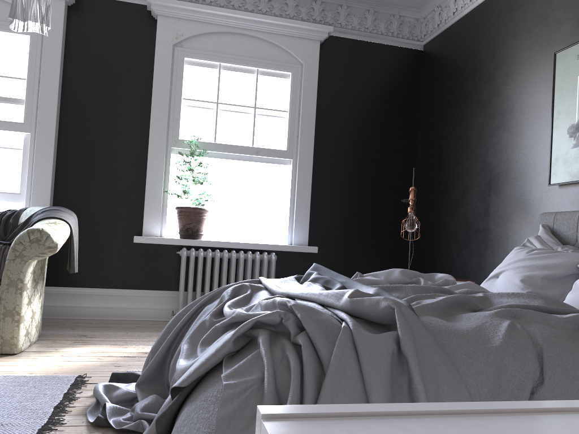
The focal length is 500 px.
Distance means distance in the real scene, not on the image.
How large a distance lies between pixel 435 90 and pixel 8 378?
5.18 metres

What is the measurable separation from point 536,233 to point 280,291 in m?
2.74

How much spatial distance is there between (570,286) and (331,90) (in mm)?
3762

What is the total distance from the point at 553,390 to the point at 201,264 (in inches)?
155

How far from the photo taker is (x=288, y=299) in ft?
5.97

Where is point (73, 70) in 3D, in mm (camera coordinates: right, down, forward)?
(-2307, -1672, 5347)

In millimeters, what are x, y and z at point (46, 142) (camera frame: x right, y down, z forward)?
(-2500, -872, 5148)

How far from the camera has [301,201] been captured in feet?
18.9

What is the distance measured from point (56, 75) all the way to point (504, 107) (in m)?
4.46

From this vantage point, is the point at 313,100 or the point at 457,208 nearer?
the point at 457,208

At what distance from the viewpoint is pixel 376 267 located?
6.13 meters

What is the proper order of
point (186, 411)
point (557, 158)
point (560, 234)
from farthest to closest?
point (557, 158) → point (560, 234) → point (186, 411)

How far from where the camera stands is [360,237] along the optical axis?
240 inches

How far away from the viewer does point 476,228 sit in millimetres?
4973

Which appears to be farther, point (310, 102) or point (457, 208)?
point (310, 102)

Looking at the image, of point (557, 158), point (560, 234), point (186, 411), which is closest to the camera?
point (186, 411)

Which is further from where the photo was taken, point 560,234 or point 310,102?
point 310,102

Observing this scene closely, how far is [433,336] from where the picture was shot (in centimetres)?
184

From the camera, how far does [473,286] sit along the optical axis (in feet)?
9.77

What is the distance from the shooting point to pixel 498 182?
468 centimetres

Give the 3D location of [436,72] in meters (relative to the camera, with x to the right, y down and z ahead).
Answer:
(1.75, -1.84, 5.95)

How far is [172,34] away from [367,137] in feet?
8.33

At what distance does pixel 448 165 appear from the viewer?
5561 mm
